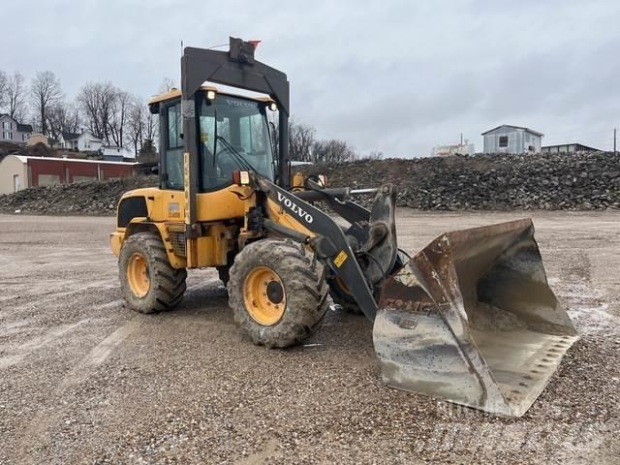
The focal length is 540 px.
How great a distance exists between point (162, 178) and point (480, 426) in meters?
4.80

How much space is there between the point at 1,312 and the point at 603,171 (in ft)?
89.3

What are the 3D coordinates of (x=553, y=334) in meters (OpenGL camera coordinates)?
(2.31, -0.97, -5.17)

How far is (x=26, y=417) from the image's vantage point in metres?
3.83

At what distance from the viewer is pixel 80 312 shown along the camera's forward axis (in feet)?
23.8

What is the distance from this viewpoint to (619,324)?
604 centimetres

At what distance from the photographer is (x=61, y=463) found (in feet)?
10.4

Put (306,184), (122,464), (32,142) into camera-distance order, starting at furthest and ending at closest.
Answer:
1. (32,142)
2. (306,184)
3. (122,464)

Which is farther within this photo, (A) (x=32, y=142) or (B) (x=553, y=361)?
(A) (x=32, y=142)

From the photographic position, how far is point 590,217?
22.5 metres

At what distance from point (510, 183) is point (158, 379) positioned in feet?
85.2

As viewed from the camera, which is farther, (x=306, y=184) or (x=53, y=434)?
(x=306, y=184)

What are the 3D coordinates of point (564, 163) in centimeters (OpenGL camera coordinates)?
(1327, 361, -2842)

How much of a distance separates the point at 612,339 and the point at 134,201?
5.87 m

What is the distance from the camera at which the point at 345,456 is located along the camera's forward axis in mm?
3174

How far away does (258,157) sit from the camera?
655 cm

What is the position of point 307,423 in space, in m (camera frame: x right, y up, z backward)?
(-0.02, -1.27, -3.61)

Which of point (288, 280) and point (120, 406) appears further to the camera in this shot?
point (288, 280)

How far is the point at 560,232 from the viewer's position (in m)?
17.7

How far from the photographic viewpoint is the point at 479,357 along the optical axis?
12.1 ft

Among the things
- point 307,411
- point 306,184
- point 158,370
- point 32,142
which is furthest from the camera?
point 32,142

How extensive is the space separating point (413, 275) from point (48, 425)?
274 cm

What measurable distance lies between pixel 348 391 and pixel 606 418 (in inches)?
68.5
